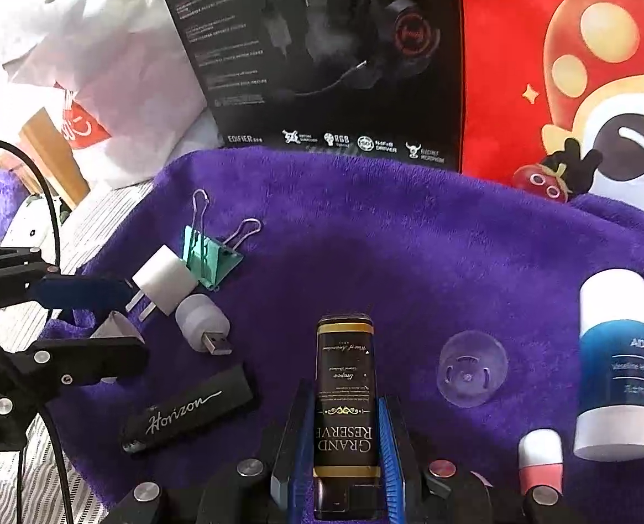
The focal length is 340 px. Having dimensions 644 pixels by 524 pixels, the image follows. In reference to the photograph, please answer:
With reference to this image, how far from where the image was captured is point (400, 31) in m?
0.150

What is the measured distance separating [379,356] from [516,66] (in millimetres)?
150

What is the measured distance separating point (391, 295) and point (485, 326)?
0.047 metres

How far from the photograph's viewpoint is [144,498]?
0.184 feet

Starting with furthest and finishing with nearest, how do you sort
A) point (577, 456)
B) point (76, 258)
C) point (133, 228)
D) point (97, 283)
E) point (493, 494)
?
point (76, 258), point (133, 228), point (97, 283), point (577, 456), point (493, 494)

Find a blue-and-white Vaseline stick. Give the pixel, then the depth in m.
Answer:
[616,372], 0.080 m

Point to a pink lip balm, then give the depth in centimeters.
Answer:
(542, 461), 8.5 centimeters

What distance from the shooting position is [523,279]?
14.5 cm

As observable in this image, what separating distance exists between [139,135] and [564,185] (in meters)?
0.321

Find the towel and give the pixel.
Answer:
[395, 228]

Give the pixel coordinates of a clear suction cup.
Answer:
(472, 369)

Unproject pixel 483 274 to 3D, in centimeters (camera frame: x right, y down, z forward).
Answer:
(7.9, 0.4, 15.3)

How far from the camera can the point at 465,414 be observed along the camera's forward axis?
115mm

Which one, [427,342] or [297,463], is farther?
[427,342]

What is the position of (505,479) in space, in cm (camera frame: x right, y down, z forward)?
(6.9, 7.9, 9.4)

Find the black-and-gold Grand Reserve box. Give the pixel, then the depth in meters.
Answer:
(344,361), 0.120 meters

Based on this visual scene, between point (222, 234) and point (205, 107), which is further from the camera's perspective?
point (205, 107)

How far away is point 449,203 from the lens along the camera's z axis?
161 millimetres

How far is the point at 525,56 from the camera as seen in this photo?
0.368ft

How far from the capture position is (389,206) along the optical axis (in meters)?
0.180

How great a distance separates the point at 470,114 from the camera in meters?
0.156

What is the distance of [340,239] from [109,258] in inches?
6.06
